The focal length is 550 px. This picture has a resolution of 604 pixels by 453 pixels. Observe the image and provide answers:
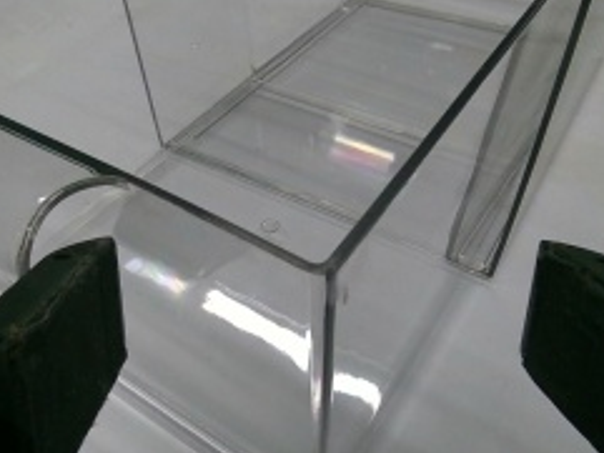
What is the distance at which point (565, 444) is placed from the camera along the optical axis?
0.153 metres

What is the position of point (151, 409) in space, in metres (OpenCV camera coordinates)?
(-0.046, 0.056, 0.161)

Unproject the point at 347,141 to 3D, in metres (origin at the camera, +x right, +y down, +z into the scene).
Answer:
(0.021, -0.039, 0.256)

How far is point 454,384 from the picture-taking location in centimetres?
16.7

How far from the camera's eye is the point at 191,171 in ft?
0.799

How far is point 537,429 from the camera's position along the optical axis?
0.514 feet

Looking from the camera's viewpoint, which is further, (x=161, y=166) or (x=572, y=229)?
(x=161, y=166)

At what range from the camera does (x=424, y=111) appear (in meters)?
0.272

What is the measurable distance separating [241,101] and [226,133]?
0.087 feet

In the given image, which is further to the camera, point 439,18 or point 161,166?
point 439,18

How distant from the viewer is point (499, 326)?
0.182 m

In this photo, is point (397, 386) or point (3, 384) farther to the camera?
point (397, 386)

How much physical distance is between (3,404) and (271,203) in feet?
0.556

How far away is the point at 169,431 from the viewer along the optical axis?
157mm

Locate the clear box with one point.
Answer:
(276, 113)

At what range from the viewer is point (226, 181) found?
23.8 cm

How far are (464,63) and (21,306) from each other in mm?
280

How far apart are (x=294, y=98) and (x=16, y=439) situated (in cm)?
23.6
